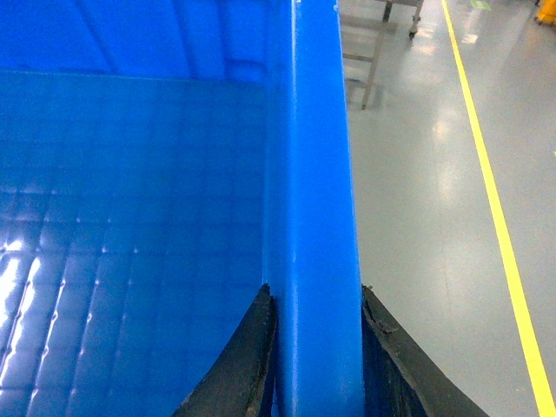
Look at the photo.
Query: How far is the blue box at (x=131, y=218) from me, looking through this camera?
Result: approximately 0.238 m
Query: How far is the spot at pixel (x=256, y=173) from me, looking through this camera?
Result: approximately 0.256 m
Query: How far is the spot at pixel (x=245, y=244) from me, looking through this camera?
Result: approximately 0.237 m
